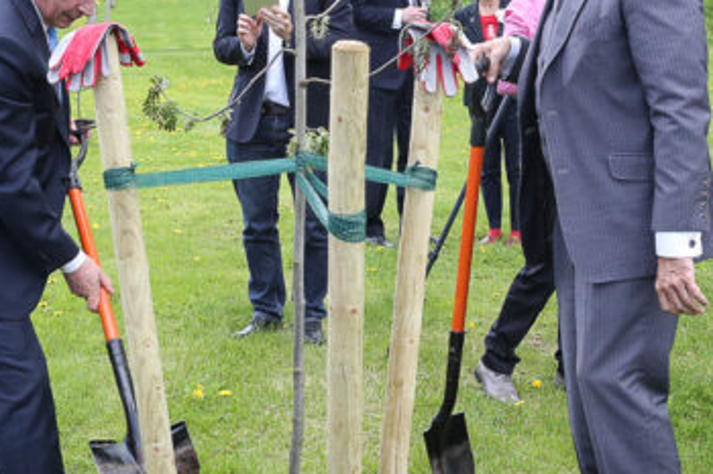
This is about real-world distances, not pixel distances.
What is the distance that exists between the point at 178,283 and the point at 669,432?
444 cm

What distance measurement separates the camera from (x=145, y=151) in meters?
12.7

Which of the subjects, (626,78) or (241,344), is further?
(241,344)

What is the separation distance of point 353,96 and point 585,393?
4.73ft

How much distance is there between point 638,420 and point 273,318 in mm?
3306

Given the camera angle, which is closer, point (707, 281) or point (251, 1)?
point (251, 1)

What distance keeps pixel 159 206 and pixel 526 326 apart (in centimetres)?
557

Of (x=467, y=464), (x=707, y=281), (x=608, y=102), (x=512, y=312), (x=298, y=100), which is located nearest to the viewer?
(x=298, y=100)

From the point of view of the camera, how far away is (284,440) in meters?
4.84

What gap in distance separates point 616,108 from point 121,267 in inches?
57.0

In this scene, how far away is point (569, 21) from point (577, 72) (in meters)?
0.16

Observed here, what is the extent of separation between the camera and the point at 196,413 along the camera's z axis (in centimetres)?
505

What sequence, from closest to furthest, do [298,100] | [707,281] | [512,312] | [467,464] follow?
[298,100] → [467,464] → [512,312] → [707,281]

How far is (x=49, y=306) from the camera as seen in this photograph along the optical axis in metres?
6.79

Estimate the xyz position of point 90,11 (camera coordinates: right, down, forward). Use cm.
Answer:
(-75, -64, 324)

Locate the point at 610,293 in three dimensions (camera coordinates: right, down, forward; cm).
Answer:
(71, 16, 329)

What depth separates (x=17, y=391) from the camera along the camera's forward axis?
10.7 ft

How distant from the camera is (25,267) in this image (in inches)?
131

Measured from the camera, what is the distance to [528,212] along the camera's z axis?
4.29 m

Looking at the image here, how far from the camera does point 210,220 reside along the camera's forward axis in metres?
9.64

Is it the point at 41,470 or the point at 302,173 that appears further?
the point at 41,470

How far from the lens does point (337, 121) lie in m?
2.35

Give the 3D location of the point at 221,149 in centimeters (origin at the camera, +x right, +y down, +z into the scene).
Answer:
(-157, -102, 1339)
